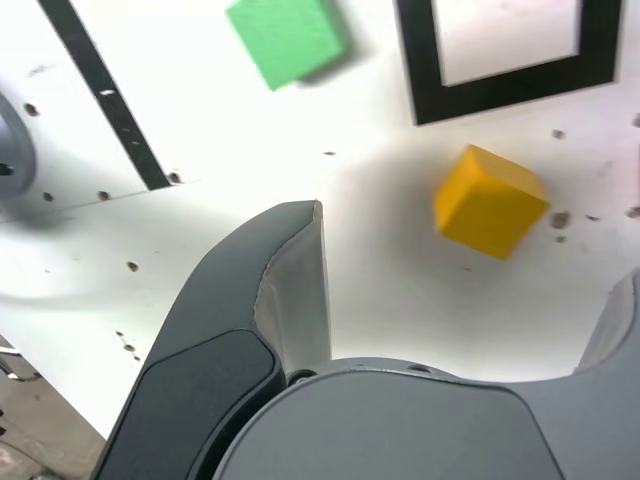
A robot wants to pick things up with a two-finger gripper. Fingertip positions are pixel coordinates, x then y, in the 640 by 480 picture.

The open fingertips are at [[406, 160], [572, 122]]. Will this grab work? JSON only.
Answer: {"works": false, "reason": "slips"}

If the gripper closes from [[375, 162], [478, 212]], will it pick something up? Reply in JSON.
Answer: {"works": false, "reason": "finger_hits_object"}

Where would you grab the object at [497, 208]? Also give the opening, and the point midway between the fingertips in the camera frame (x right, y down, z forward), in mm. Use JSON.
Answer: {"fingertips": [[409, 199], [565, 181]], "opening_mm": 84, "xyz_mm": [97, -29, 225]}

